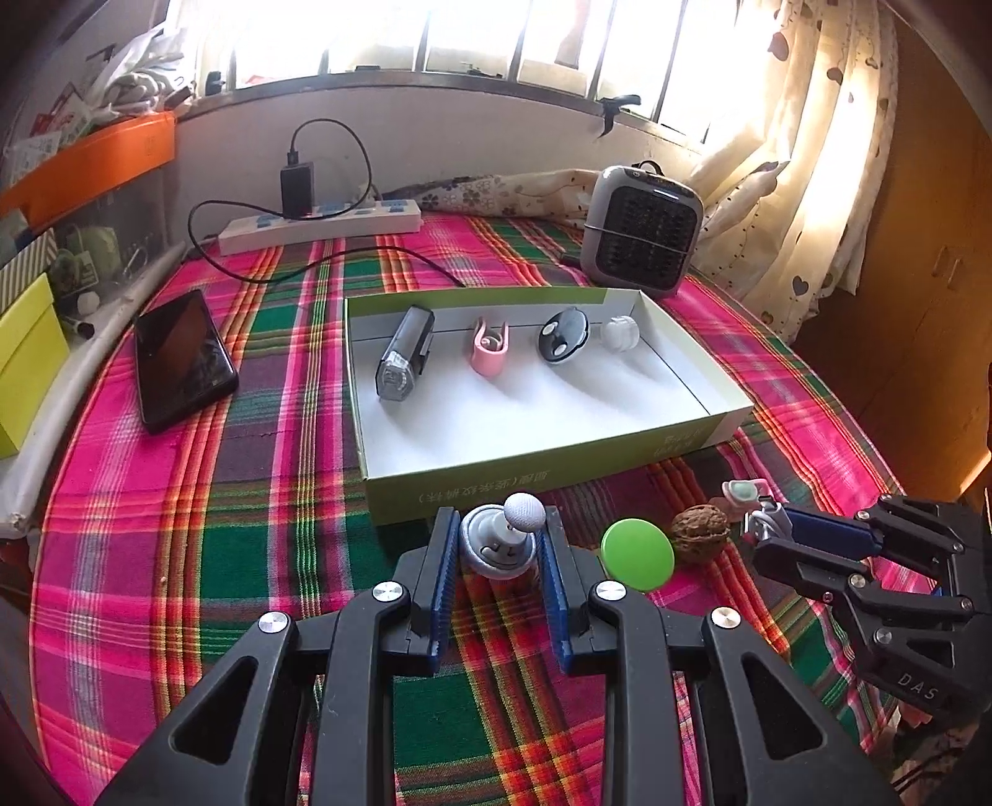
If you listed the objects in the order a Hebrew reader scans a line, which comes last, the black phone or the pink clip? the black phone
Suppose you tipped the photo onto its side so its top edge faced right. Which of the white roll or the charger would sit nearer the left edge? the white roll
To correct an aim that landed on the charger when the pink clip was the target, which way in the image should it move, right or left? right
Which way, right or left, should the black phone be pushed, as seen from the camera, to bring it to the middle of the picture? right
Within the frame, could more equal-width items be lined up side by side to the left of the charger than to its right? no
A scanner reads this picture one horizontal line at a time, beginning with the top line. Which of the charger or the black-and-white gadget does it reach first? the charger
